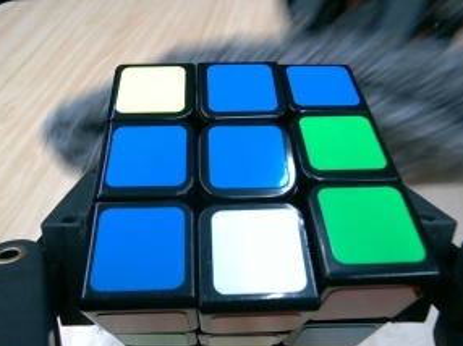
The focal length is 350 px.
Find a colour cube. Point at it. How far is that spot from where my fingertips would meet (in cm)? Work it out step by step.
Where the fingertips would meet: pixel (240, 200), depth ≈ 11.2 cm
Colour cube: pixel (259, 256), depth ≈ 6.8 cm
Ahead = object depth - fingertip depth = 6.8 - 11.2 = -4.4 cm
Right of the fingertips ≈ 0.0 cm
Down from the fingertips ≈ 1.0 cm
Straight-line distance = sqrt(ahead^2 + right^2 + down^2) = sqrt((-4.4)^2 + 0.0^2 + 1.0^2) = 4.5 cm
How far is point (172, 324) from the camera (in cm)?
7.1
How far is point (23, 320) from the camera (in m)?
0.06
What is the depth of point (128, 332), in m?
0.07
